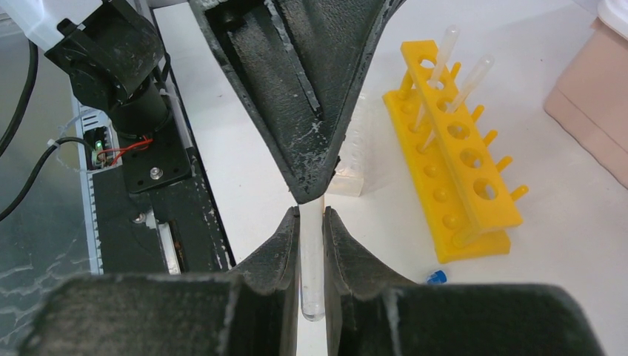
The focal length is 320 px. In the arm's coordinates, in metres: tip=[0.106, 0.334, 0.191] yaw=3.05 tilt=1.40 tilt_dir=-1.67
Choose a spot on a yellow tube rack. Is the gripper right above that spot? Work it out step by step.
Yellow tube rack: at (467, 202)
Where the gripper would land: (313, 214)
Offset right in the picture ≈ 0.133 m
Offset up in the picture ≈ 0.055 m
Picture right, in the arm's axes = (cos(yaw), sin(yaw)) = (cos(3.05), sin(3.05)) = (-0.996, 0.091)
Picture up, in the arm's axes = (-sin(yaw), cos(yaw)) = (-0.091, -0.996)
Move = offset right × picture right + offset up × picture up = 0.133 × (-0.996, 0.091) + 0.055 × (-0.091, -0.996) = (-0.137, -0.043) m
New position = tip + move = (0.106, 0.334) + (-0.137, -0.043) = (-0.031, 0.291) m
Distance to move = √((-0.137)² + (-0.043)²) = 0.144 m
Lined up (within 0.02 m)? 0.144 ≥ 0.02, so no
